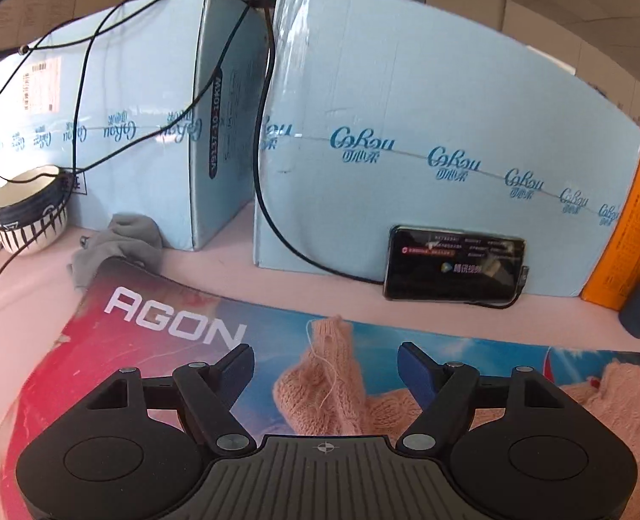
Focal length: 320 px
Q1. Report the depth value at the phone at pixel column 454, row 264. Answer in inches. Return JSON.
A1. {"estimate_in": 12.0}

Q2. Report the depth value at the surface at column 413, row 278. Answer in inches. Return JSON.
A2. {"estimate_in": 12.1}

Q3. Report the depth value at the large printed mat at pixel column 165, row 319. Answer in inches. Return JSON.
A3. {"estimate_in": 9.5}

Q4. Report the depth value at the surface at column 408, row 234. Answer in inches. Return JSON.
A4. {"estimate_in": 11.5}

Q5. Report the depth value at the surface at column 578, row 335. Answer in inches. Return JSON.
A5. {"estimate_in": 11.6}

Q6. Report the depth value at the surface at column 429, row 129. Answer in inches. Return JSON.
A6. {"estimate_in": 9.8}

